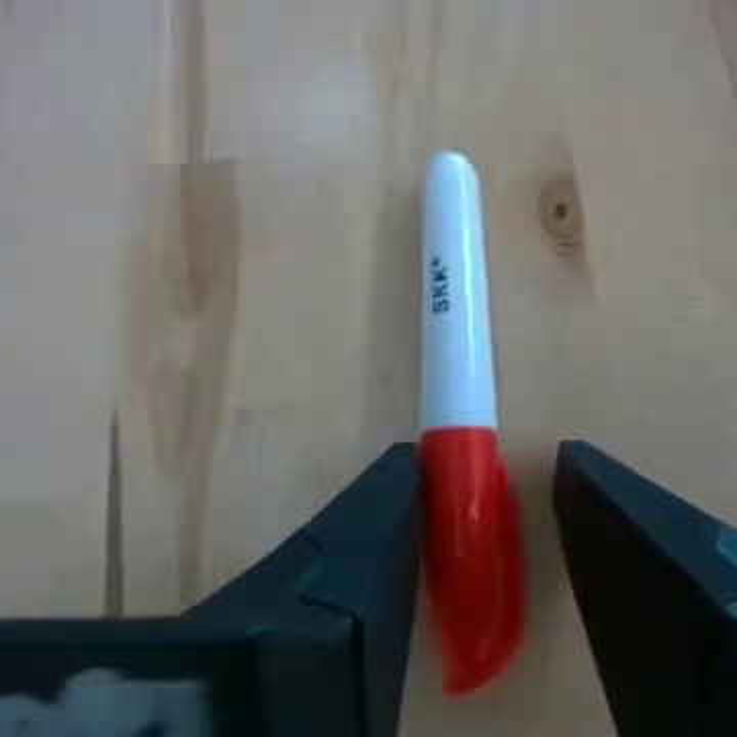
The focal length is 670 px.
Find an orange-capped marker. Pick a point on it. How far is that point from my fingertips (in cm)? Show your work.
Where the fingertips would meet: at (503, 478), depth ≈ 10.9 cm
Orange-capped marker: at (471, 512), depth ≈ 8.8 cm
Forward = object depth - fingertip depth = 8.8 - 10.9 = -2.1 cm
Right of the fingertips ≈ -0.6 cm
Down from the fingertips ≈ 0.1 cm
Total distance = √(forward² + right² + down²) = √((-2.1)² + (-0.6)² + 0.1²) = 2.2 cm
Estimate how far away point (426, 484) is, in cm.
9.2
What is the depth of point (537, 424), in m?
0.10
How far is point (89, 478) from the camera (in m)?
0.10
